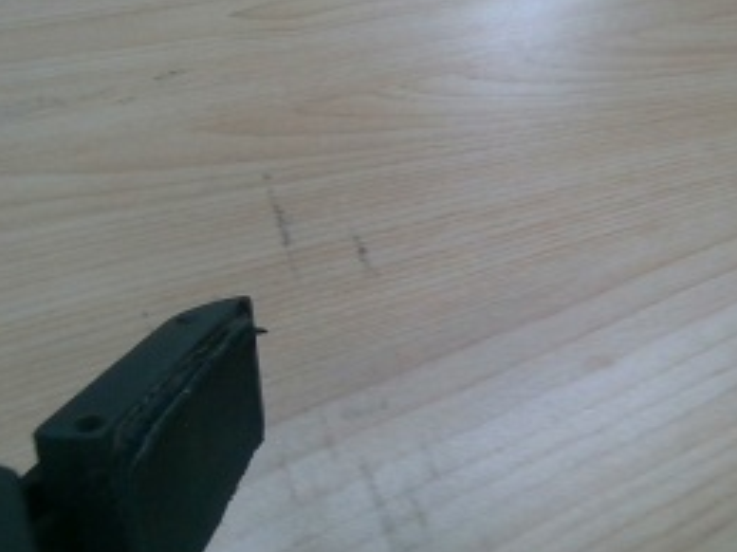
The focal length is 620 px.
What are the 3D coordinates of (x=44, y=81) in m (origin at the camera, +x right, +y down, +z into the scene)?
(-0.108, -0.066, 0.226)

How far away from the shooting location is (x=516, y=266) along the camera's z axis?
191mm

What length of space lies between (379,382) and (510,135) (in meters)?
0.105

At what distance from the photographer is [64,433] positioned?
0.212ft

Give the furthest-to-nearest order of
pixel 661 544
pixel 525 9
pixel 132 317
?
pixel 525 9, pixel 132 317, pixel 661 544

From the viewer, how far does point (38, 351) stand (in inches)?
6.90

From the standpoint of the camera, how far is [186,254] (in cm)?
19.1

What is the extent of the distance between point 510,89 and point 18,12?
18.1cm

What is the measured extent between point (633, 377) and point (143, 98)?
18.5 centimetres

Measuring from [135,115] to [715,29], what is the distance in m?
0.239

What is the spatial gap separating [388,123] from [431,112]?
1.7cm

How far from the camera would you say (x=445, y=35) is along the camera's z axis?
0.246 meters

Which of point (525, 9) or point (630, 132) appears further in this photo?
point (525, 9)

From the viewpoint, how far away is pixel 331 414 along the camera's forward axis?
166 mm

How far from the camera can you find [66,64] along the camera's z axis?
0.757ft

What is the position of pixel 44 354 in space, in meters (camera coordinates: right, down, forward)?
(-0.084, 0.021, 0.175)

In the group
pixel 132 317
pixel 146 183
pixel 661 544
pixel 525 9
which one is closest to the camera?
pixel 661 544

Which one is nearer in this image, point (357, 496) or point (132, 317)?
point (357, 496)

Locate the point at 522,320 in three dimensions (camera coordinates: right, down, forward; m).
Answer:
(0.046, 0.013, 0.181)

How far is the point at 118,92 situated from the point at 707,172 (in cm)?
21.0

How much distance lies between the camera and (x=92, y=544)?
0.066 m

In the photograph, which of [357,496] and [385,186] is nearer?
[357,496]

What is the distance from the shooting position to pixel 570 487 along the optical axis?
156mm
